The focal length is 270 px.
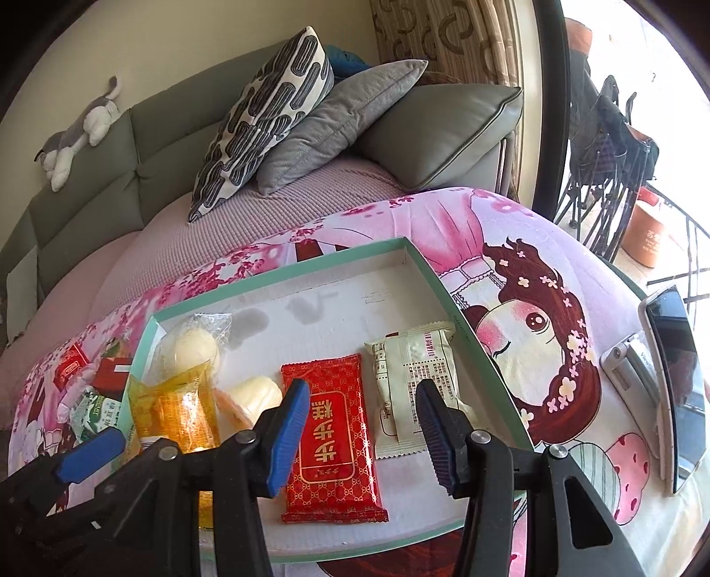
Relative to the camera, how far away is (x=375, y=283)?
254 mm

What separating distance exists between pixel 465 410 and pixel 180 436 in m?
0.165

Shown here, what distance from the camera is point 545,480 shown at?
5.5 centimetres

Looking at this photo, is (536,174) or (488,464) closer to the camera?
(488,464)

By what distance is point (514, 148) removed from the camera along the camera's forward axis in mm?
414

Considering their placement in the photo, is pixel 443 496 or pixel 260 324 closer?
pixel 443 496

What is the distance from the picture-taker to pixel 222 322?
0.767 feet

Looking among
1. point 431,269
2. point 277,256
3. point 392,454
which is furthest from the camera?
point 277,256

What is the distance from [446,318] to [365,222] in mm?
187

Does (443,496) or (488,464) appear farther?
(443,496)

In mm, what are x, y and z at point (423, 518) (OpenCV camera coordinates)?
(36, 115, 119)

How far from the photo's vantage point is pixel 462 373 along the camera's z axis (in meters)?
0.167

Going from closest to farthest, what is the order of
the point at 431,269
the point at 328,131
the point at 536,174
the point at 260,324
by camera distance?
1. the point at 431,269
2. the point at 260,324
3. the point at 328,131
4. the point at 536,174

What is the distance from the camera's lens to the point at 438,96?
0.369 meters

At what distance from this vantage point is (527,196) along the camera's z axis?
2.412ft

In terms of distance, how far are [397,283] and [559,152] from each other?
831mm

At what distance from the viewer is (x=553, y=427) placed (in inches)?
5.38

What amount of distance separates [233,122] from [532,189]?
34.93 inches

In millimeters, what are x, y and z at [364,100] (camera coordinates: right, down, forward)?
(9, -388, 388)

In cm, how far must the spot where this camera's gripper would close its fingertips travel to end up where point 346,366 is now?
6.1

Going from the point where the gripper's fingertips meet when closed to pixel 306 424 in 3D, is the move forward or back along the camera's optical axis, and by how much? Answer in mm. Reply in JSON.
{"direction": "forward", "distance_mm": 30}

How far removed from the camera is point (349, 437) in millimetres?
150

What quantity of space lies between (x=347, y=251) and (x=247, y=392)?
157 millimetres

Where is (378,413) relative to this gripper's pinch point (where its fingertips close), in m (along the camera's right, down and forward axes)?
(0.010, 0.026, 0.032)

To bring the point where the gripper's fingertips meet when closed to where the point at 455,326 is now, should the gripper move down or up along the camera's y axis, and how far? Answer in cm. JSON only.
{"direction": "up", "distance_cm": 2.7}

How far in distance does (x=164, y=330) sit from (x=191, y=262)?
6.31 inches

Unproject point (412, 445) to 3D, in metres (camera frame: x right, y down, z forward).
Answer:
(0.032, 0.079, 0.149)
